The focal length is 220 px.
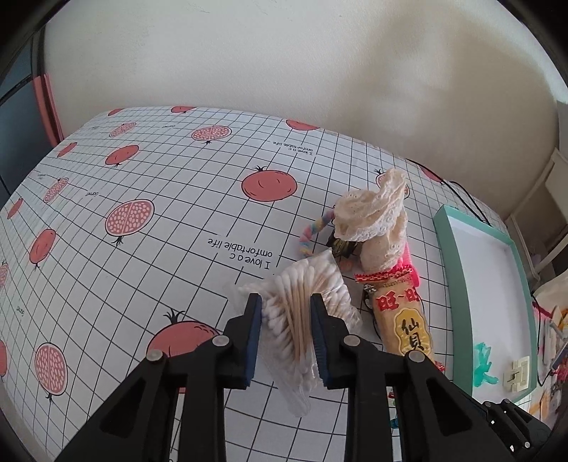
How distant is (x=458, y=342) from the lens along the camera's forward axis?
0.162m

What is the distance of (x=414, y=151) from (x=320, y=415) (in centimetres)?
53.6

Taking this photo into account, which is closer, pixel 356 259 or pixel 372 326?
pixel 372 326

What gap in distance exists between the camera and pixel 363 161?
1.117ft

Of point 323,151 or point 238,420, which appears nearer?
point 238,420

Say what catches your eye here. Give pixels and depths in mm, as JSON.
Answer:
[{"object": "desk", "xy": [142, 270], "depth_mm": 183}]

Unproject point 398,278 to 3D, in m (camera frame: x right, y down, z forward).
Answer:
(0.092, 0.027, 0.156)

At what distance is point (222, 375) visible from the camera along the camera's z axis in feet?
0.202

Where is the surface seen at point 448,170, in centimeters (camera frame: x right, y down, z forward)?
(41.3, -18.6, 40.7)

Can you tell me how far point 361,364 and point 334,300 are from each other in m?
0.074

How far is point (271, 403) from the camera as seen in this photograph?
0.442 feet

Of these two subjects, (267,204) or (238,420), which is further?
(267,204)

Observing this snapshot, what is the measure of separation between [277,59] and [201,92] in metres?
0.222

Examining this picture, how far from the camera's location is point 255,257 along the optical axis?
0.208 metres

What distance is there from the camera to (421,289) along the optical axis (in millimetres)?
208

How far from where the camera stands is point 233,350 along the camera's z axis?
0.071m

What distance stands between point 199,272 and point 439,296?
26.5cm

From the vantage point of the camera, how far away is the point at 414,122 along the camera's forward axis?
36.4 centimetres
